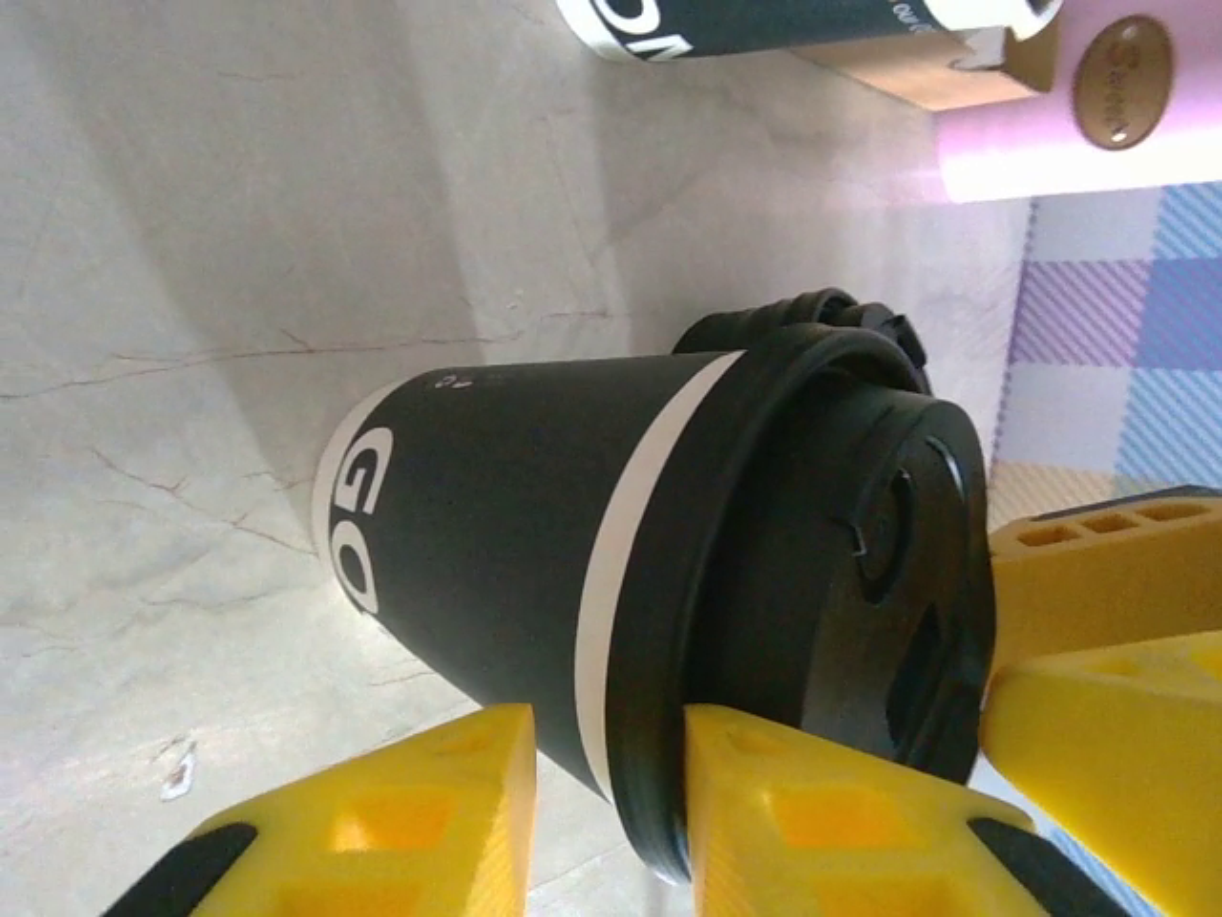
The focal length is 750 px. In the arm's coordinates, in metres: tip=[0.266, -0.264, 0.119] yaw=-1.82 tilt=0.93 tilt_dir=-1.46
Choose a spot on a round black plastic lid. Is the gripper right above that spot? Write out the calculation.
Round black plastic lid: pixel (779, 574)
Going straight down, the gripper lands at: (226, 582)
Gap right in the picture: about 0.023 m
Gap up in the picture: about 0.018 m
Picture right, in the arm's axes = (cos(yaw), sin(yaw)) = (cos(-1.82), sin(-1.82)) = (-0.247, -0.969)
Picture up, in the arm's axes = (-sin(yaw), cos(yaw)) = (0.969, -0.247)
Move = gap right * picture right + gap up * picture up = 0.023 * (-0.247, -0.969) + 0.018 * (0.969, -0.247) = (0.012, -0.027) m
Goal = tip + move = (0.266, -0.264) + (0.012, -0.027) = (0.278, -0.291) m
Length of the move = sqrt(0.012^2 + (-0.027)^2) = 0.030 m
Lined up (within 0.02 m)? 0.030 >= 0.02, so no
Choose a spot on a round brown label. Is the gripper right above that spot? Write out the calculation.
Round brown label: pixel (1117, 81)
Going straight down, the gripper lands at: (226, 582)
Gap right in the picture: about 0.382 m
Gap up in the picture: about 0.166 m
Picture right, in the arm's axes = (cos(yaw), sin(yaw)) = (cos(-1.82), sin(-1.82)) = (-0.247, -0.969)
Picture up, in the arm's axes = (-sin(yaw), cos(yaw)) = (0.969, -0.247)
Move = gap right * picture right + gap up * picture up = 0.382 * (-0.247, -0.969) + 0.166 * (0.969, -0.247) = (0.066, -0.411) m
Goal = tip + move = (0.266, -0.264) + (0.066, -0.411) = (0.332, -0.675) m
Length of the move = sqrt(0.066^2 + (-0.411)^2) = 0.416 m
Lined up (within 0.02 m)? 0.416 >= 0.02, so no
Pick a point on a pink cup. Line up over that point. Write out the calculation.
Pink cup: pixel (1146, 157)
Going straight down, the gripper lands at: (226, 582)
Gap right in the picture: about 0.403 m
Gap up in the picture: about 0.135 m
Picture right, in the arm's axes = (cos(yaw), sin(yaw)) = (cos(-1.82), sin(-1.82)) = (-0.247, -0.969)
Picture up, in the arm's axes = (-sin(yaw), cos(yaw)) = (0.969, -0.247)
Move = gap right * picture right + gap up * picture up = 0.403 * (-0.247, -0.969) + 0.135 * (0.969, -0.247) = (0.031, -0.424) m
Goal = tip + move = (0.266, -0.264) + (0.031, -0.424) = (0.297, -0.688) m
Length of the move = sqrt(0.031^2 + (-0.424)^2) = 0.425 m
Lined up already (within 0.02 m)? 0.425 >= 0.02, so no
